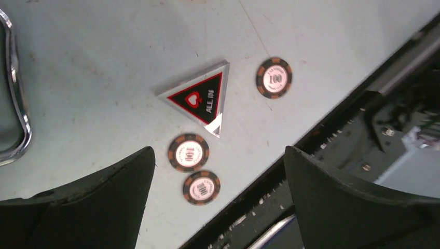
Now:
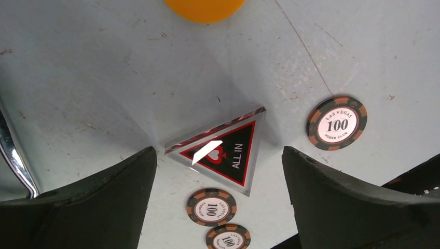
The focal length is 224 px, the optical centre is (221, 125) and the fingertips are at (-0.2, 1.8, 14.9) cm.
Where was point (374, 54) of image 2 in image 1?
[291, 32]
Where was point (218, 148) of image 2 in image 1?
[196, 94]
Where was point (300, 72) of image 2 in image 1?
[249, 39]
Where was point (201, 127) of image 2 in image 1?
[184, 76]
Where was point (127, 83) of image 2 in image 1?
[130, 37]
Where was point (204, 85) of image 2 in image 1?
[188, 43]
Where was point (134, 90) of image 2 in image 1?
[135, 43]
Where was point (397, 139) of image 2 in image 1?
[311, 92]
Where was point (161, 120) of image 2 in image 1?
[154, 69]
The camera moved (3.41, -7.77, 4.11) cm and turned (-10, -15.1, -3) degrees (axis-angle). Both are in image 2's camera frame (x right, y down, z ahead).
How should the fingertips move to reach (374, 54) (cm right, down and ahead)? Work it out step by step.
Match in image 1: (291, 32)
Lens distortion: small
Corrected for the turn = (291, 32) rotated by (10, 15.1, 3) degrees = (383, -30)
Parallax in y = -30 - 54 = -84 px
Pixels from centre = -30 - 125 = -155 px
Depth = (focal length * move down - pixels from centre * move ahead) / parallax = (224 * (-7.77) - (-155) * 4.11) / (-84) = (-1740.48 - (-637.05)) / (-84) = -1103.43 / (-84) = 13.1 cm
Right of the camera ~ 9.1 cm
Down from the camera ~ -4.2 cm
From the fingertips = (right, down, depth) - fingertips = (9.1, -4.2, 13.1) - (-0.2, 1.8, 14.9) = (9.3, -6.0, -1.8) cm
Is that point where the fingertips would close? no
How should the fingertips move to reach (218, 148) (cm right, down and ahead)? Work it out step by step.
Match in image 1: (196, 94)
Lens distortion: small
Corrected for the turn = (196, 94) rotated by (10, 15.1, 3) degrees = (259, 52)
Parallax in y = 52 - 148 = -96 px
Pixels from centre = 52 - 125 = -73 px
Depth = (focal length * move down - pixels from centre * move ahead) / parallax = (224 * (-7.77) - (-73) * 4.11) / (-96) = (-1740.48 - (-300.03)) / (-96) = -1440.45 / (-96) = 15.0 cm
Right of the camera = (x - centre x) * depth / focal length = (218 - 221) * 15.0 / 224 = -0.2 cm
Down from the camera = (y - centre y) * depth / focal length = (148 - 125) * 15.0 / 224 = 1.5 cm
From the fingertips = (right, down, depth) - fingertips = (-0.2, 1.5, 15.0) - (-0.2, 1.8, 14.9) = (0.0, -0.3, 0.1) cm
Is that point where the fingertips would close? yes
